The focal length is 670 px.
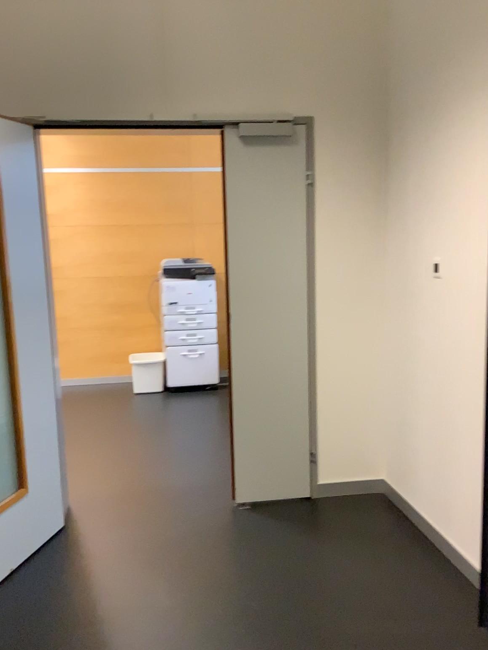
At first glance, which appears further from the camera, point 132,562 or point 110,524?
point 110,524

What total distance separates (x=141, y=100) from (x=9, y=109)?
0.63 m

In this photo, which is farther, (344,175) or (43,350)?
(344,175)

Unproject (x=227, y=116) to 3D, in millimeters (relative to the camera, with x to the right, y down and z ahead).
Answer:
(-83, -1039, 3362)

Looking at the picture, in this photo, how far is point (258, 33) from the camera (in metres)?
3.34

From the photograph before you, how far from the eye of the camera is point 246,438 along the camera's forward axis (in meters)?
3.59

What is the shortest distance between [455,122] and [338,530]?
196 cm

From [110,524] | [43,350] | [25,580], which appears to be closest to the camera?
[25,580]

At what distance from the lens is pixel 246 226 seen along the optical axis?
3.44m

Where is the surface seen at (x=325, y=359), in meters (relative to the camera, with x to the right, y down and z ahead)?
(0.44, 0.19, 3.63)

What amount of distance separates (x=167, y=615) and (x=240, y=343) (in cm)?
143

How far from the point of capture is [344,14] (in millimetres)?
3385

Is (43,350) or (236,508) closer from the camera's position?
(43,350)

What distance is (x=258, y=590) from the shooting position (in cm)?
274

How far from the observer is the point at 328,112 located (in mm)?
3440

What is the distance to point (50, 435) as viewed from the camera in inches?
127

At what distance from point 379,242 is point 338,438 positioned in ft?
3.60

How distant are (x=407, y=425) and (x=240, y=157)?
5.31 ft

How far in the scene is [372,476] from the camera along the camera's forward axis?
12.4 feet

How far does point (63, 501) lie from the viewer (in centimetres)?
344

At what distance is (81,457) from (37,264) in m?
1.71

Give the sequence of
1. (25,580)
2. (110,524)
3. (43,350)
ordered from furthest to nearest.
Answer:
(110,524)
(43,350)
(25,580)

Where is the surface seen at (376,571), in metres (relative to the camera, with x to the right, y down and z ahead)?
(0.56, 1.05, 2.86)
